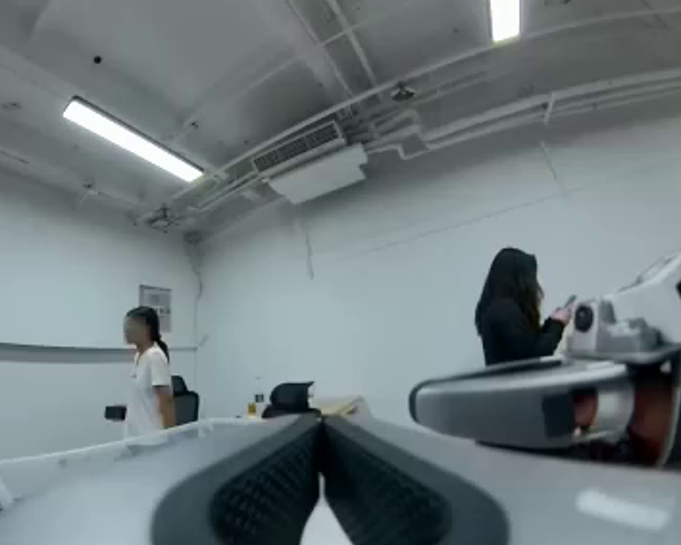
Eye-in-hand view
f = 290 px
Which is nearer in depth, pixel column 508, row 151 or pixel column 179, row 386? -> The nearer one is pixel column 179, row 386.
How distant is pixel column 206, row 374 from pixel column 170, row 118? In m, please. -> That's roughly 2.95 m.
What's the distance to pixel column 168, row 162 from the camera position? In m, please. -> Depth: 1.99 m.
